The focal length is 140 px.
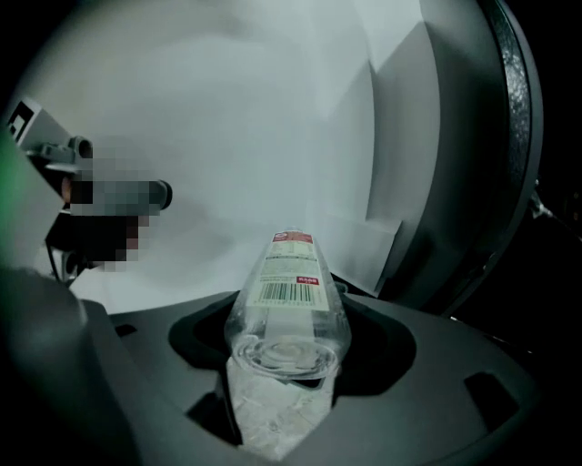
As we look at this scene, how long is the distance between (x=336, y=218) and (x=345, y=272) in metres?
0.251

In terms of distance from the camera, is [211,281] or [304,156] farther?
[304,156]

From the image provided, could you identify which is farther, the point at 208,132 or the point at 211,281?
the point at 211,281

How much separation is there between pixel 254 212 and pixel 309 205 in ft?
0.645

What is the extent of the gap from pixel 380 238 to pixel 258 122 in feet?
1.497

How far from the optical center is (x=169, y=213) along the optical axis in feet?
0.630

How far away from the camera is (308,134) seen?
337mm

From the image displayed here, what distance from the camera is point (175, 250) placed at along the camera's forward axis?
215 millimetres

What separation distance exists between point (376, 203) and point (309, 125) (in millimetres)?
333

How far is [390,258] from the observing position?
471 millimetres

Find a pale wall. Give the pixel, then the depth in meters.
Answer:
(237, 137), 0.228 meters

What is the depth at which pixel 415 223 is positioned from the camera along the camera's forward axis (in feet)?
1.168

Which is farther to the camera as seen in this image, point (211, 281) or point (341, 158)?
point (341, 158)

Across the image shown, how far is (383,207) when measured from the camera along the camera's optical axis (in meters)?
0.418

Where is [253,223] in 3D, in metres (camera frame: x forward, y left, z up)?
(0.320, 0.090, 0.015)

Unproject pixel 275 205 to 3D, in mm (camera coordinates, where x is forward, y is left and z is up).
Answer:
(346, 40, 62)

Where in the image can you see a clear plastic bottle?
(289, 292)

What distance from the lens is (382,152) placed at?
0.341 metres

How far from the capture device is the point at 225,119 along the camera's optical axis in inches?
7.82
